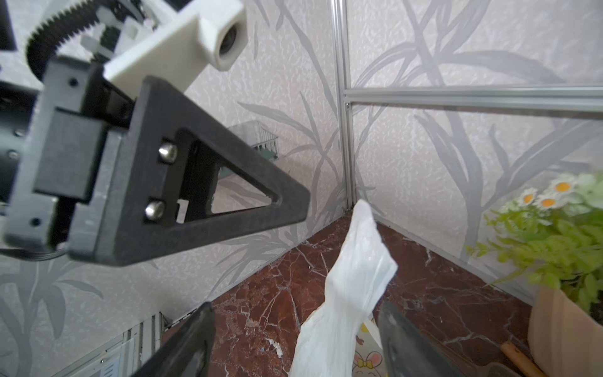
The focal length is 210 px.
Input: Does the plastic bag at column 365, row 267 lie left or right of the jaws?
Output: Right, judging by the image.
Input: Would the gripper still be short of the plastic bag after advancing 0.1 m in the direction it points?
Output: no
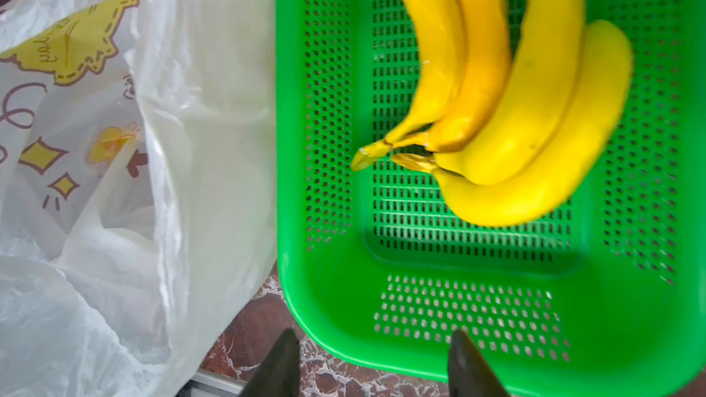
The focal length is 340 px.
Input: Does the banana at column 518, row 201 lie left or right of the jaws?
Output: Right, judging by the image.
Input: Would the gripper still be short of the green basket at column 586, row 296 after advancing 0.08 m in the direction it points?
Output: yes
